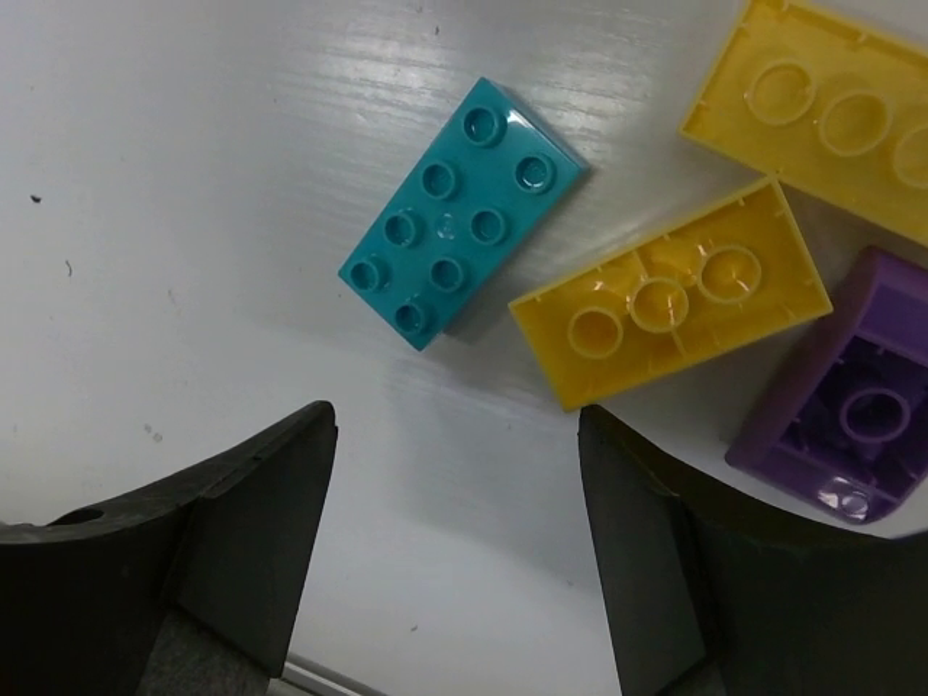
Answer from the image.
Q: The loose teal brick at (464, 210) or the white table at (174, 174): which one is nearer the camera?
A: the loose teal brick
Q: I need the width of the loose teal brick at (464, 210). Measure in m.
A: 0.031 m
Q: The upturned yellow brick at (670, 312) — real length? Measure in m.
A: 0.062 m
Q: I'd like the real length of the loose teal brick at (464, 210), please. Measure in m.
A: 0.064 m
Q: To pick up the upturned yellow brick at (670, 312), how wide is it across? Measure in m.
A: 0.029 m
